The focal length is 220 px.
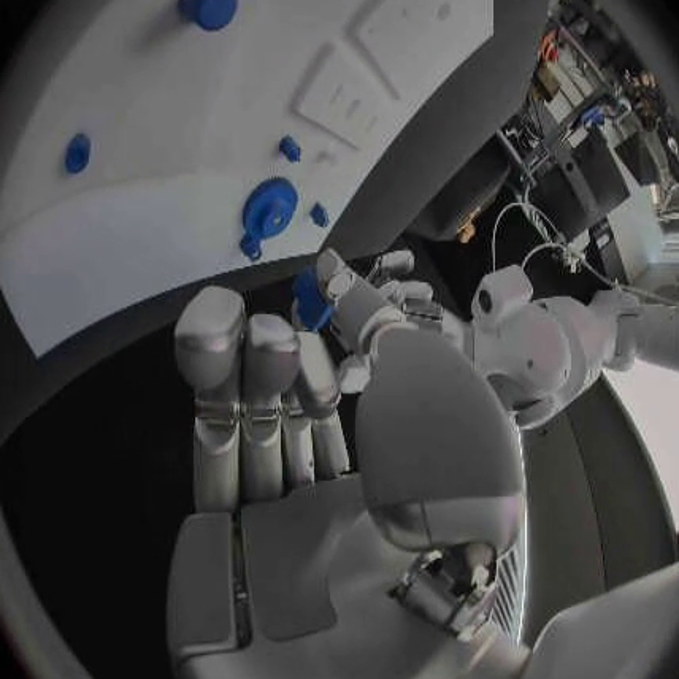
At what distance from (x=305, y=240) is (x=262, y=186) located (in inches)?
5.40

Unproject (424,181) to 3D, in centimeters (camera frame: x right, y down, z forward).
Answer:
(19.4, -29.8, 42.5)

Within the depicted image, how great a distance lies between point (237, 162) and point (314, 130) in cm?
7.3

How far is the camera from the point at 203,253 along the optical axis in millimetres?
180

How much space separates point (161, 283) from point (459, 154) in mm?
603

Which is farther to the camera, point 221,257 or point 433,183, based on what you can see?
point 433,183

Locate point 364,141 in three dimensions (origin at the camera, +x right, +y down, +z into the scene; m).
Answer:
(0.026, -0.179, 0.202)

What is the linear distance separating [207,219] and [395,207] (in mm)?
414

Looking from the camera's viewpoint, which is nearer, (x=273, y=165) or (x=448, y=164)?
(x=273, y=165)

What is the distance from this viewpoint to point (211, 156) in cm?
11.6

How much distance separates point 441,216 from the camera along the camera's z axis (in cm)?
114.5

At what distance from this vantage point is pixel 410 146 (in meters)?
0.278

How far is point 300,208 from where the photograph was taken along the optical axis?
0.240 m

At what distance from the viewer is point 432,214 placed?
1.165 metres

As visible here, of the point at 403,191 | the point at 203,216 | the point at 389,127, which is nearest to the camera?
the point at 203,216

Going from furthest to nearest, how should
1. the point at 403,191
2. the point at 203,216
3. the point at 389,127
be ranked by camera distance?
the point at 403,191 → the point at 389,127 → the point at 203,216

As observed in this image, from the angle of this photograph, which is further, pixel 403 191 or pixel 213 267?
pixel 403 191

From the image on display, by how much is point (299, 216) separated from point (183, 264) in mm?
143

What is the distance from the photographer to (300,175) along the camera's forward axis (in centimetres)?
19.6

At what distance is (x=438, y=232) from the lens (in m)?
1.182

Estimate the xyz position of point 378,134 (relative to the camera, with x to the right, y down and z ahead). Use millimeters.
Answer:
(43, -196, 207)

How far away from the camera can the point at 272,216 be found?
0.187 meters

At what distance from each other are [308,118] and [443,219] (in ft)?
4.211
